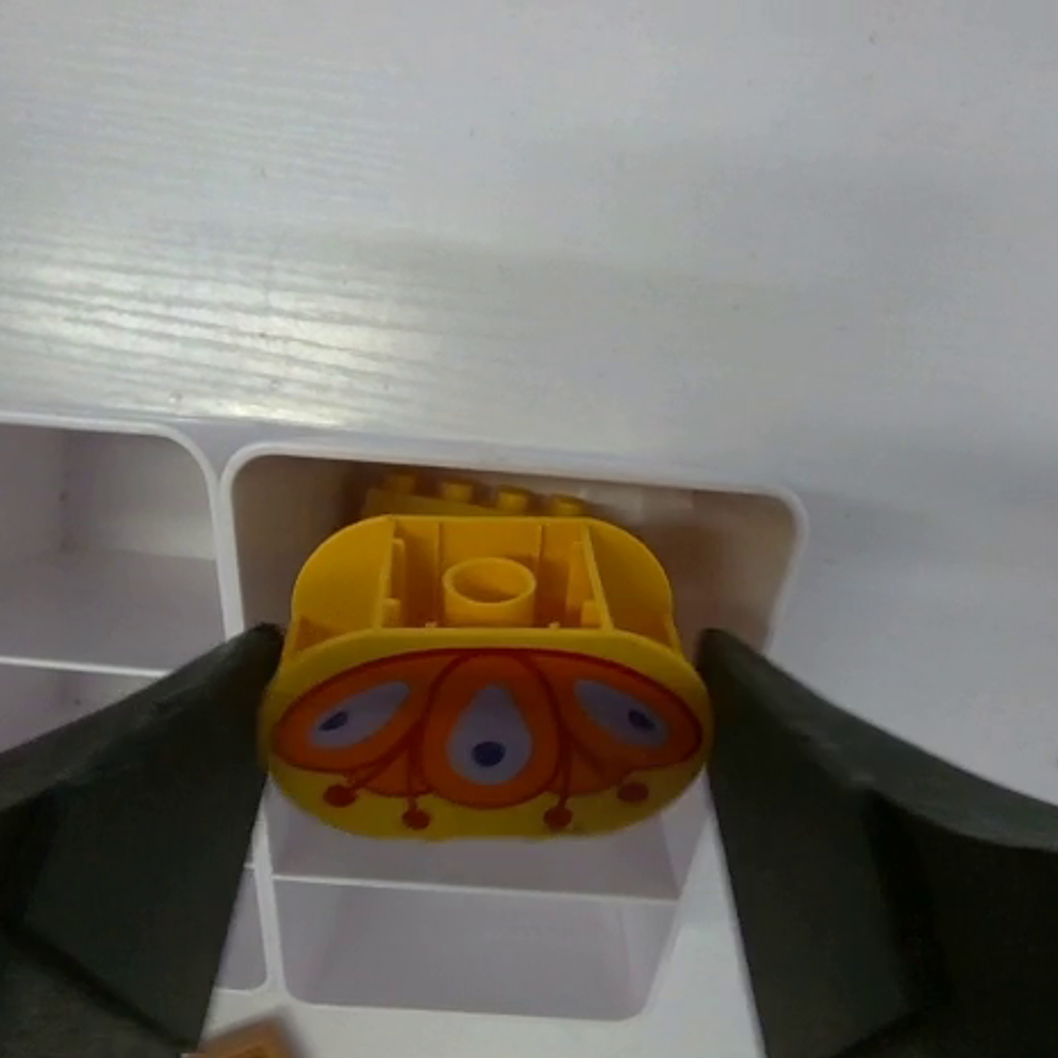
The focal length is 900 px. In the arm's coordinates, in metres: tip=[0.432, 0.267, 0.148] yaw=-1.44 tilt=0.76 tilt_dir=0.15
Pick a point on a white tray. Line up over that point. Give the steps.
White tray: pixel (7, 567)
Going straight down, the gripper lands at: (486, 650)
Error right in the picture ≈ -0.139 m
Error up in the picture ≈ 0.000 m
Picture right, in the arm's axes = (cos(yaw), sin(yaw)) = (cos(-1.44), sin(-1.44)) = (0.130, -0.991)
Picture up, in the arm's axes = (-sin(yaw), cos(yaw)) = (0.991, 0.130)
Move = error right · picture right + error up · picture up = -0.139 · (0.130, -0.991) + 0.000 · (0.991, 0.130) = (-0.018, 0.138) m
Goal = tip + move = (0.432, 0.267) + (-0.018, 0.138) = (0.414, 0.405) m
Length of the move = √((-0.018)² + 0.138²) = 0.139 m
Already lined up (within 0.02 m)? 0.139 ≥ 0.02, so no
